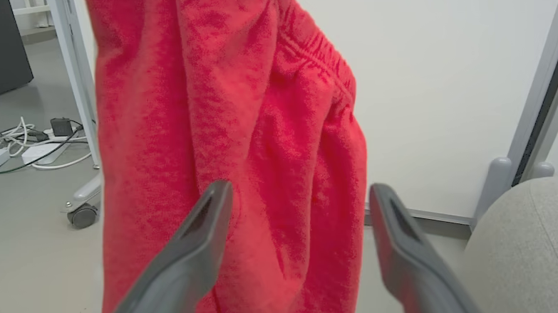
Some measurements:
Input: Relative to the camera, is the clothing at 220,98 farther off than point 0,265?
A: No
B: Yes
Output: A
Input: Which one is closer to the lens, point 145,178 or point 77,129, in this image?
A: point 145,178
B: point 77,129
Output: A
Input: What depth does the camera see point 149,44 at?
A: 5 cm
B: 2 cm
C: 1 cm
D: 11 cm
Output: D
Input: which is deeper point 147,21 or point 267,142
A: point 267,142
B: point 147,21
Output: A
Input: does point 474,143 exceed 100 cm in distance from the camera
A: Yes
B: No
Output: B
